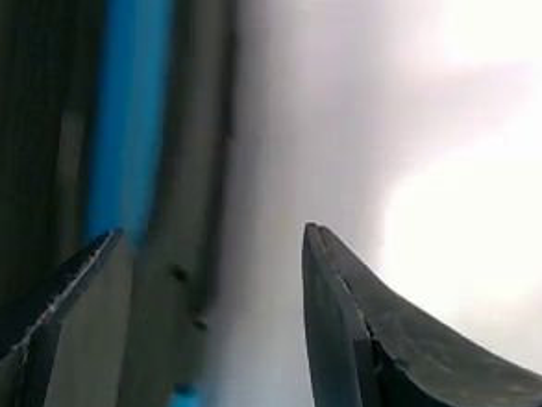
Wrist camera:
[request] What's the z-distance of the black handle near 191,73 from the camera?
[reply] 19.7 cm
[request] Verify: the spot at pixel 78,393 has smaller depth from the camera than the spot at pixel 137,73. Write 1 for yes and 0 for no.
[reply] 1
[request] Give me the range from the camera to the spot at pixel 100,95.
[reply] 17.2 cm
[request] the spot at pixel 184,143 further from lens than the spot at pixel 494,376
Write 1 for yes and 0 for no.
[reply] 1
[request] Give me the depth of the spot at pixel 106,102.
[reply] 17.3 cm
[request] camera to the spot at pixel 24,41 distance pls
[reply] 15.9 cm
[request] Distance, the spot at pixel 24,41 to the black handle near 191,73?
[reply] 5.0 cm
